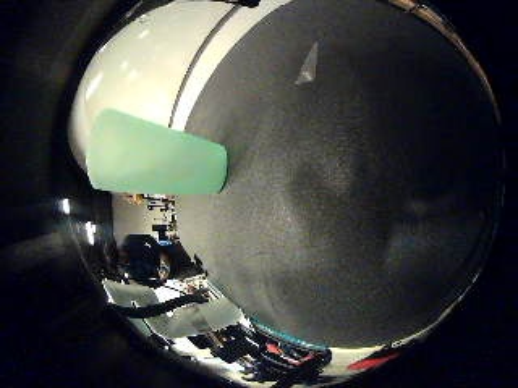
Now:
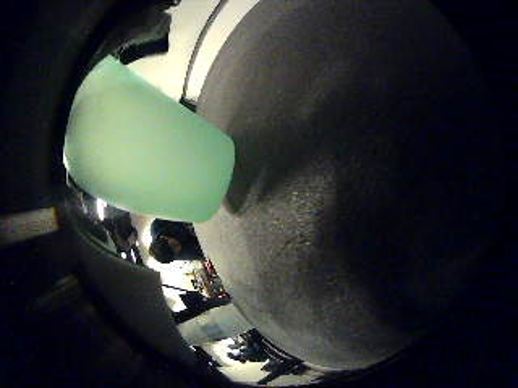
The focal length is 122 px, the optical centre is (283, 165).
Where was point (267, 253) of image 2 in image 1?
[215, 210]
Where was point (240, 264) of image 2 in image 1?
[207, 229]
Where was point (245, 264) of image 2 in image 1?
[209, 226]
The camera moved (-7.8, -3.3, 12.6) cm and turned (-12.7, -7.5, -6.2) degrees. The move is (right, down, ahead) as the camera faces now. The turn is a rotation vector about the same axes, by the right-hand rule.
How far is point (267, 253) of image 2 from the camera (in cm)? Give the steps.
Same point in image 1: (215, 210)
Lens distortion: too large to triangulate
Estimated depth ≈ 6.3 cm
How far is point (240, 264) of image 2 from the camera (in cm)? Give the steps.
Same point in image 1: (207, 229)
Lens distortion: too large to triangulate
Estimated depth ≈ 8.6 cm
